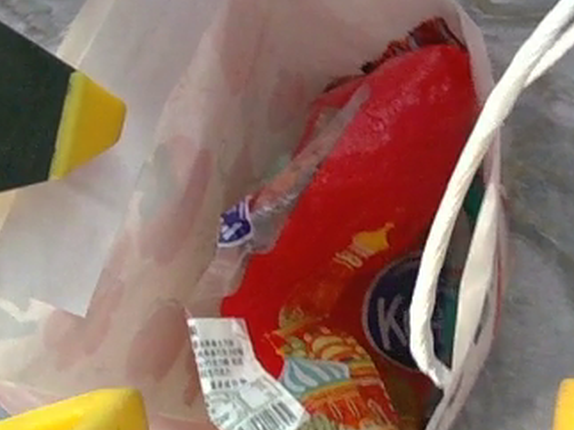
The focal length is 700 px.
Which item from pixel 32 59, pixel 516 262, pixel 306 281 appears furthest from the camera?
pixel 516 262

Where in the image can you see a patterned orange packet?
(343, 418)

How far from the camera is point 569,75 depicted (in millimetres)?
454

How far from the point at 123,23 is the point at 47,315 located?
112mm

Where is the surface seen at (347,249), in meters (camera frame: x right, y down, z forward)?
(0.023, 0.013, 0.267)

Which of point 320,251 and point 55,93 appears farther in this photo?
point 320,251

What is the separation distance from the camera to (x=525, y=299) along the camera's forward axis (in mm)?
418

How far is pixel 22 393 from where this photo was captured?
24.8 centimetres

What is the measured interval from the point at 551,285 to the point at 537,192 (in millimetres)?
61

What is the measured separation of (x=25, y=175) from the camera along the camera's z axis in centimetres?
21.4

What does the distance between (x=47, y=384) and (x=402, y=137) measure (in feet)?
0.50

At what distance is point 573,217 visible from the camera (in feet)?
1.39

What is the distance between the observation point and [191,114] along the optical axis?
286mm

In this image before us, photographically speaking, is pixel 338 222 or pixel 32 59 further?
pixel 338 222

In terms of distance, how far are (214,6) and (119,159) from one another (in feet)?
0.24

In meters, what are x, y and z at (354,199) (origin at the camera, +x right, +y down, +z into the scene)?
(0.025, -0.006, 0.258)

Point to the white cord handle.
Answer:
(461,180)

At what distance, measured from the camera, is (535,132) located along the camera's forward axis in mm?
450

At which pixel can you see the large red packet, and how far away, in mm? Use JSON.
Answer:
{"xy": [377, 175], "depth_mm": 255}

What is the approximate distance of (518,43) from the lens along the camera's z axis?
0.48 metres
